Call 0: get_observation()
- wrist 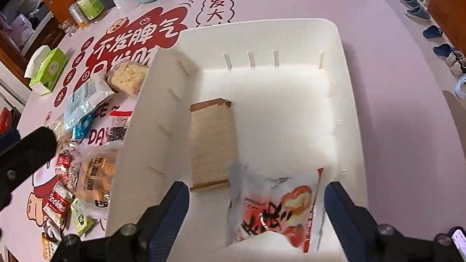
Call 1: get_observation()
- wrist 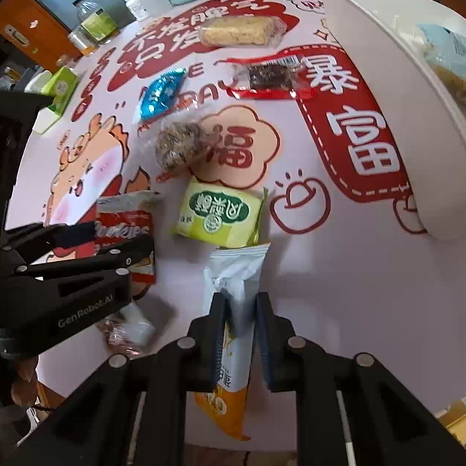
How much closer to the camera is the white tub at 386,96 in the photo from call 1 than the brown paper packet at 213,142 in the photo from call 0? 138 mm
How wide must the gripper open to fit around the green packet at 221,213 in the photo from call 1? 40 mm
